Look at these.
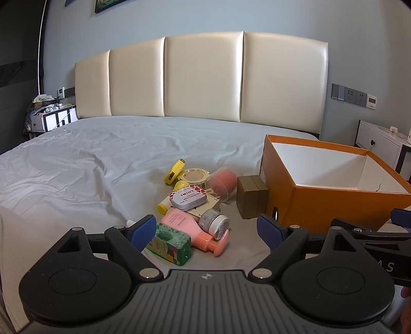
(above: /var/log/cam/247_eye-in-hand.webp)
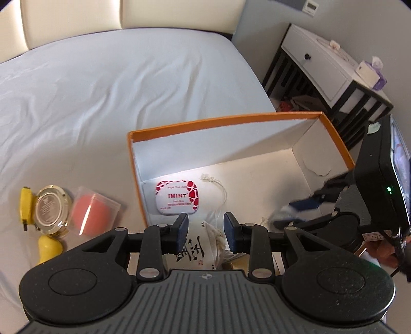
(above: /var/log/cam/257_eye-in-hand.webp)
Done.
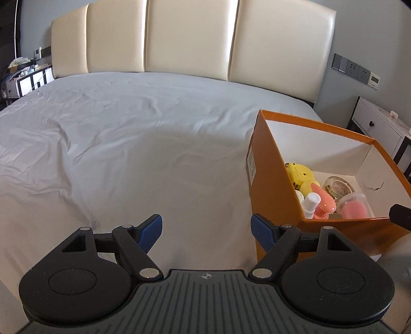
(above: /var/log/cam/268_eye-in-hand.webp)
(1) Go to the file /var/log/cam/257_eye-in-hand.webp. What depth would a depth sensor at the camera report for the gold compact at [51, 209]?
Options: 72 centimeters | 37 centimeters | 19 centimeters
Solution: 19 centimeters
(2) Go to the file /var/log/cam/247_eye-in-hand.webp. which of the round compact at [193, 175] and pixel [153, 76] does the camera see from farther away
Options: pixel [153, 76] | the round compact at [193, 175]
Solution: pixel [153, 76]
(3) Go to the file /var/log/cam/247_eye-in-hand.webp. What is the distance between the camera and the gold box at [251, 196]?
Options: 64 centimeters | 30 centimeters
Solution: 30 centimeters
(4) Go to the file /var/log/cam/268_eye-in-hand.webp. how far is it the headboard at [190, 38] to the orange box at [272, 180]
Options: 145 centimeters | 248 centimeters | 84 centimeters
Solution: 84 centimeters
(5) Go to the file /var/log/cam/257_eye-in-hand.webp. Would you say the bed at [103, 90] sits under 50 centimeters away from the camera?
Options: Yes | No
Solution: Yes
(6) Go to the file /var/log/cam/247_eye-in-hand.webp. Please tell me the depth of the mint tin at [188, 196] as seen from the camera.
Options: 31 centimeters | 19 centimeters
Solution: 31 centimeters
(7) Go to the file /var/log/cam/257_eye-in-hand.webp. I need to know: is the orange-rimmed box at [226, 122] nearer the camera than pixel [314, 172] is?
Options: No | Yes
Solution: Yes
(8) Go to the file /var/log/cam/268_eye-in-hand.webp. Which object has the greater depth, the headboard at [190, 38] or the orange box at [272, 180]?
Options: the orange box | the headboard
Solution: the headboard
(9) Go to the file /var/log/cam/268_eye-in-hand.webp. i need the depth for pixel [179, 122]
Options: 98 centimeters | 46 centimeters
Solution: 46 centimeters
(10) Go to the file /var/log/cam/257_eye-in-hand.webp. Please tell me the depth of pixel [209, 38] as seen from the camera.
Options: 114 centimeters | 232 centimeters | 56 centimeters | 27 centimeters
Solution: 56 centimeters
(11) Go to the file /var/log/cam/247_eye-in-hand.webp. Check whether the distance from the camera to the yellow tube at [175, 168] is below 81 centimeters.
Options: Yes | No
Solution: Yes
